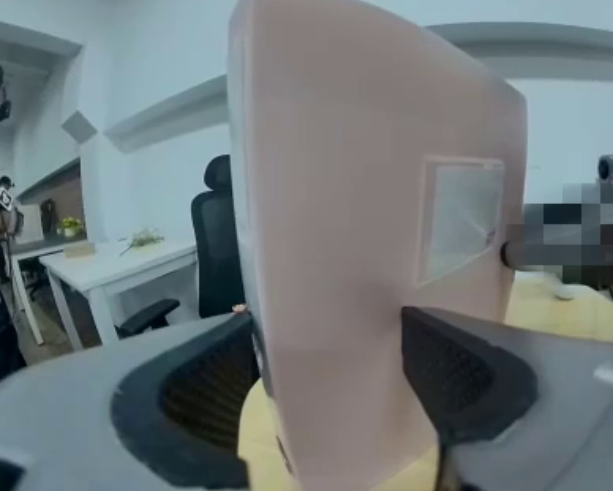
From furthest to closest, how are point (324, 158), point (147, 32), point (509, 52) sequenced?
1. point (147, 32)
2. point (509, 52)
3. point (324, 158)

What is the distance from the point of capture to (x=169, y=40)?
86.0 cm

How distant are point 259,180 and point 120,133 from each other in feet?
6.310

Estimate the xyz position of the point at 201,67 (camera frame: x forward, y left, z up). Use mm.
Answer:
(830, 486, 770)

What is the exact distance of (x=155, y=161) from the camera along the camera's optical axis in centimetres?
126.7

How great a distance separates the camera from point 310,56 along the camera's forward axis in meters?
0.052

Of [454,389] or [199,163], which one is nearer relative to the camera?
[454,389]

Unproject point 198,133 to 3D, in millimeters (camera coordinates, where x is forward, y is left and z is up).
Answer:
(1097, 576, 565)

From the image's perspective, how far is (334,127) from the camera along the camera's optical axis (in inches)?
2.41

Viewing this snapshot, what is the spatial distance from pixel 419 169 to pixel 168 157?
4.898ft

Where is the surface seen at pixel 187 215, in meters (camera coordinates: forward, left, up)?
(1.257, 0.666, 0.151)

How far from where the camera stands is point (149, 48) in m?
0.923

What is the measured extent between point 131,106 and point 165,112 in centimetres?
21.6

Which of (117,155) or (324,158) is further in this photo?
(117,155)

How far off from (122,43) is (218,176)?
1.314m

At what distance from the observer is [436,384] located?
0.073 metres

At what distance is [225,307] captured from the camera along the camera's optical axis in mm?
933

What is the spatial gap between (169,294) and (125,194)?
0.749 metres

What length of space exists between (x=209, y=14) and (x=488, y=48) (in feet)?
3.998

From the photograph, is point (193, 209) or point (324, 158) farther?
point (193, 209)

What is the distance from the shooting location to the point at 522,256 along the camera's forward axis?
138mm

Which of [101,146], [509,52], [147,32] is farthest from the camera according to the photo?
[101,146]

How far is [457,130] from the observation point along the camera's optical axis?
0.083m
